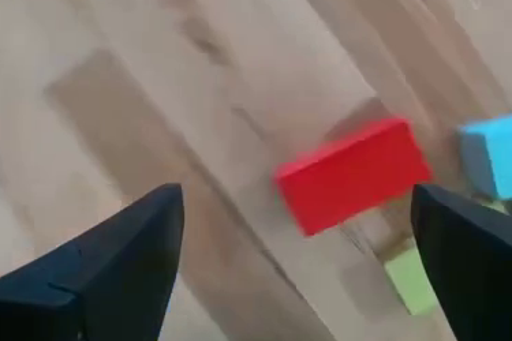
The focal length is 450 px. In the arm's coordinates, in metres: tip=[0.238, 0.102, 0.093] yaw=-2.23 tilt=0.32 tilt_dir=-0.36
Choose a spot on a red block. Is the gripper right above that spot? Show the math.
Red block: at (352, 175)
Going straight down, the gripper lands at: (304, 160)
Error right in the image ≈ 0.019 m
Error up in the image ≈ -0.005 m
Image right, in the arm's axes = (cos(yaw), sin(yaw)) = (cos(-2.23), sin(-2.23)) = (-0.612, -0.790)
Image up, in the arm's axes = (-sin(yaw), cos(yaw)) = (0.790, -0.612)
Move = error right · image right + error up · image up = 0.019 · (-0.612, -0.790) + (-0.005) · (0.790, -0.612) = (-0.016, -0.012) m
New position = tip + move = (0.238, 0.102) + (-0.016, -0.012) = (0.222, 0.090) m
Length of the move = √((-0.016)² + (-0.012)²) = 0.02000 m
Lined up (within 0.02 m)? 0.02000 ≥ 0.02, so no
